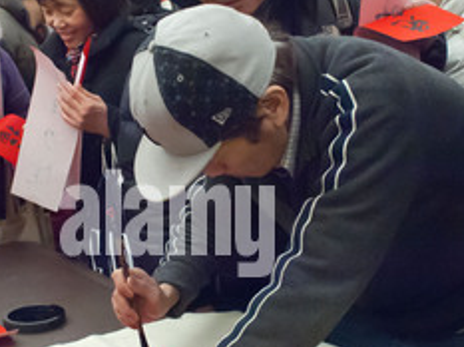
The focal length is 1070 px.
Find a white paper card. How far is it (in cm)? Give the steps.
Location: (44, 142)
Endpoints: (42, 206), (48, 58)
Size in pixels = √((48 - 42)² + (206 - 58)²) = 148 px
Actual size ≈ 31.8 cm
Depth = focal length × actual size / size in pixels = 1070 × 31.8 / 148 = 229.9 cm
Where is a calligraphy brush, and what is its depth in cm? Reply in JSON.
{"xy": [140, 328], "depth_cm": 170.4}
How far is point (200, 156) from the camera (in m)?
1.494
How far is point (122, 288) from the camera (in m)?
1.749
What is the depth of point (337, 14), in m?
2.239
